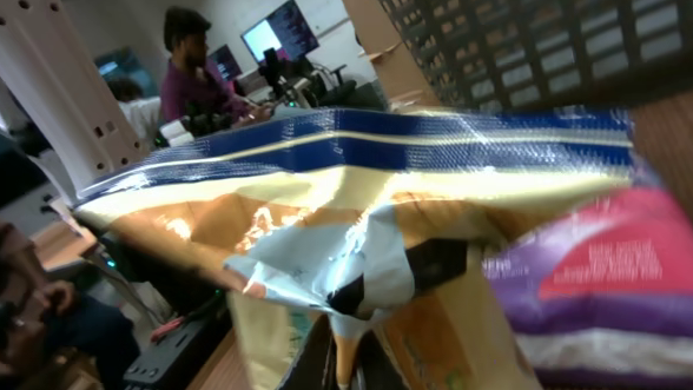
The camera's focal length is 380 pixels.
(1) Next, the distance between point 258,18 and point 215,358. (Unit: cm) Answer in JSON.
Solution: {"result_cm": 362.9}
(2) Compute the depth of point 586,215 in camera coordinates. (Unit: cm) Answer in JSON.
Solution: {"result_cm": 19.0}
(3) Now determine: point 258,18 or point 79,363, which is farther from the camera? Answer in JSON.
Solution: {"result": "point 258,18"}
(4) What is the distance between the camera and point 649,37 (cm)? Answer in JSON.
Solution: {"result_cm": 31.9}
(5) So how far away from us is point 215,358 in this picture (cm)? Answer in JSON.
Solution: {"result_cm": 34.6}
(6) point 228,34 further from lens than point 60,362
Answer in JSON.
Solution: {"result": true}
